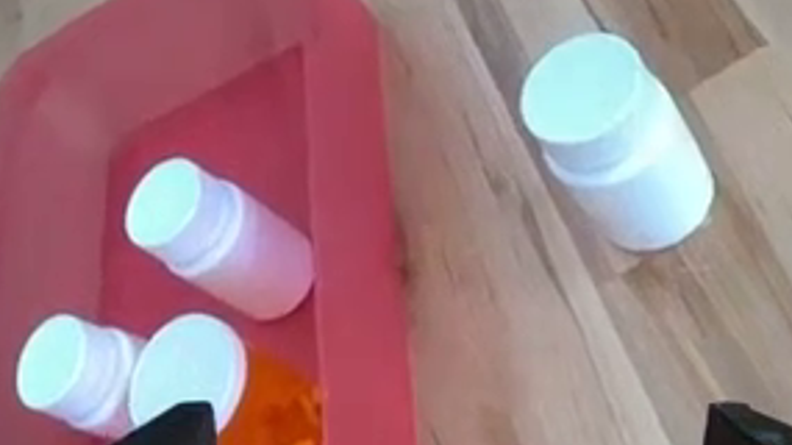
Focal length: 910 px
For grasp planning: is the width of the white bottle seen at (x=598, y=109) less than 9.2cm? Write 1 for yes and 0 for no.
1

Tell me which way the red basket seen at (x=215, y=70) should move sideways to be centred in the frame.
right

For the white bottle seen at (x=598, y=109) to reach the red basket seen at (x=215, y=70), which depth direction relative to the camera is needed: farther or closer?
farther

